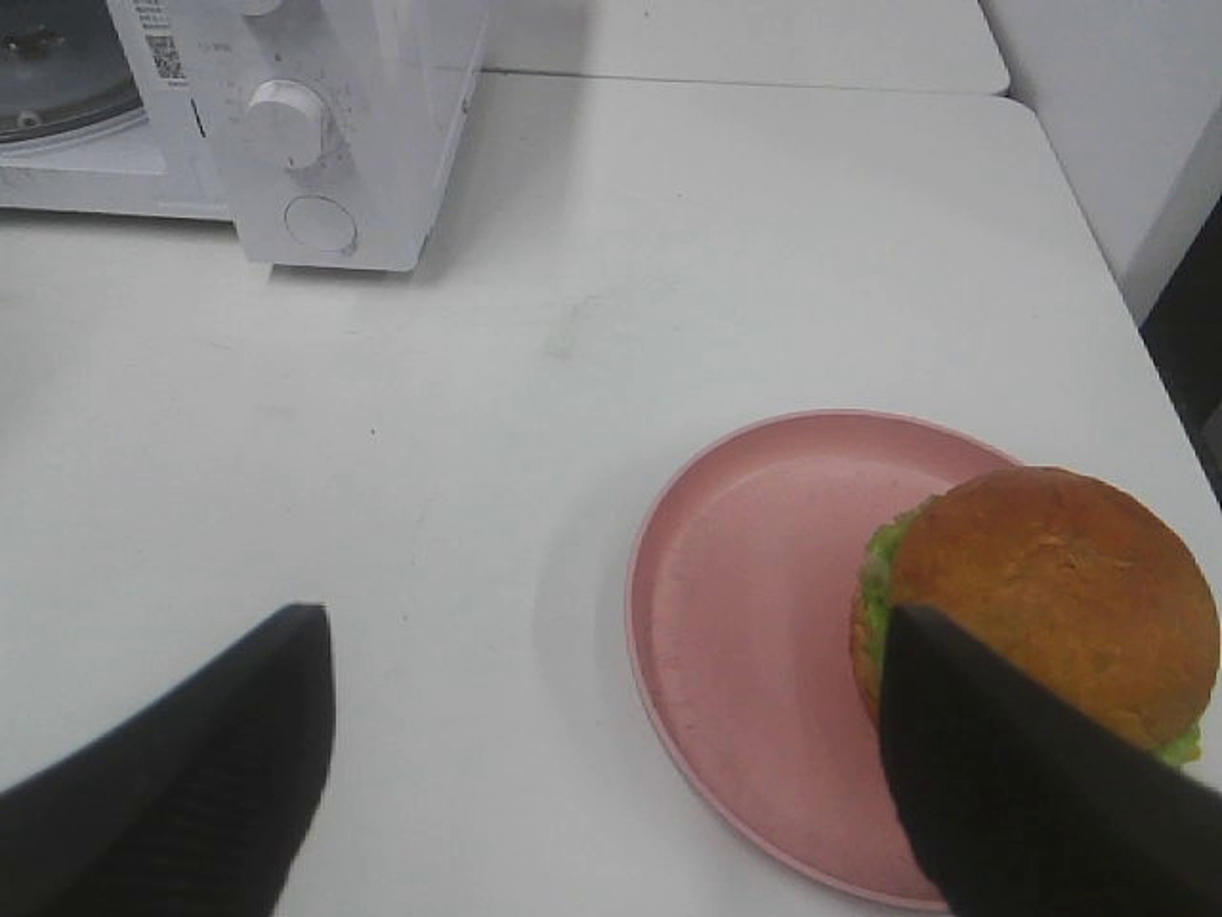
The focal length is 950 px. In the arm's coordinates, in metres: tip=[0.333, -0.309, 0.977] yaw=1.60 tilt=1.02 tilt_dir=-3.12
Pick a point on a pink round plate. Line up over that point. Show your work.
Pink round plate: pixel (755, 633)
Spot straight below the gripper: below the picture
Gap right in the picture ≈ 0.070 m
Gap up in the picture ≈ 0.119 m
Picture right, in the arm's axes = (cos(yaw), sin(yaw)) = (cos(1.60), sin(1.60)) = (-0.029, 1.000)
Picture up, in the arm's axes = (-sin(yaw), cos(yaw)) = (-1.000, -0.029)
Move = gap right * picture right + gap up * picture up = 0.070 * (-0.029, 1.000) + 0.119 * (-1.000, -0.029) = (-0.121, 0.067) m
Goal = tip + move = (0.333, -0.309) + (-0.121, 0.067) = (0.212, -0.242) m
Length of the move = sqrt((-0.121)^2 + 0.067^2) = 0.138 m
Lined up to begin with (within 0.02 m)? 0.138 >= 0.02, so no
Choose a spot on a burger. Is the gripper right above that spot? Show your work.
Burger: pixel (1054, 598)
Spot straight below the gripper: below the picture
Gap right in the picture ≈ 0.132 m
Gap up in the picture ≈ 0.077 m
Picture right, in the arm's axes = (cos(yaw), sin(yaw)) = (cos(1.60), sin(1.60)) = (-0.029, 1.000)
Picture up, in the arm's axes = (-sin(yaw), cos(yaw)) = (-1.000, -0.029)
Move = gap right * picture right + gap up * picture up = 0.132 * (-0.029, 1.000) + 0.077 * (-1.000, -0.029) = (-0.081, 0.130) m
Goal = tip + move = (0.333, -0.309) + (-0.081, 0.130) = (0.252, -0.179) m
Length of the move = sqrt((-0.081)^2 + 0.130^2) = 0.153 m
Lined up (within 0.02 m)? 0.153 >= 0.02, so no
